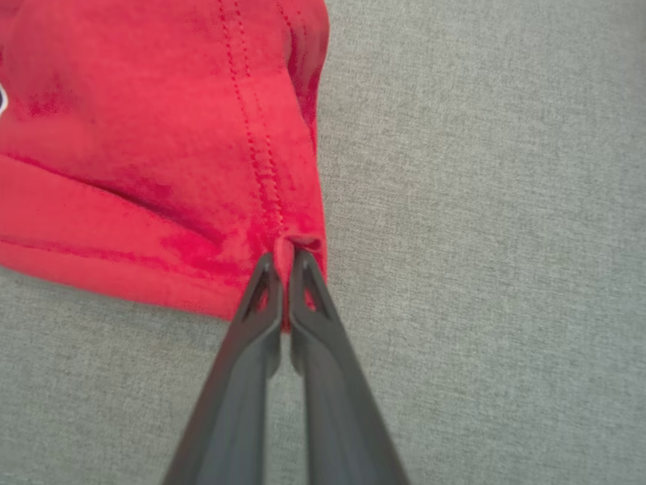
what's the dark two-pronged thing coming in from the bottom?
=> it's the gripper, with its two fingers pinching the edge of some fabric.
what's the real distance the garment near [123, 131] to pixel [19, 78]
Round it.
=> approx. 2 in
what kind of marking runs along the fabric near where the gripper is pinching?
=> a double line of stitching
Seen from the camera, which is farther off, pixel [543, 48] or pixel [19, 78]?
=> pixel [543, 48]
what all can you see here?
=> there's a red piece of fabric, a grey woven-looking surface under it, a dark gripper, and a bit of something white at the left edge.
